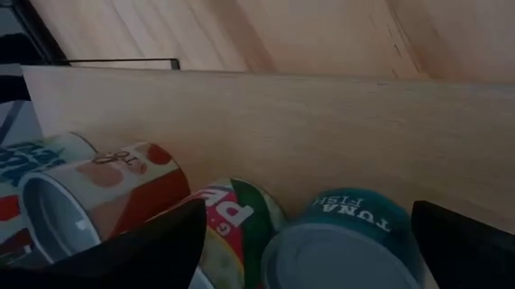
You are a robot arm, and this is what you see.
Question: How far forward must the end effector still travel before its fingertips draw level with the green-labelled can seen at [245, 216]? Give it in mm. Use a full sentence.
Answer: Along the gripper's pointing direction, the green-labelled can seen at [245, 216] lies ahead of the fingertips by 13 mm.

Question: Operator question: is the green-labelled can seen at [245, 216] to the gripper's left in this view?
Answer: yep

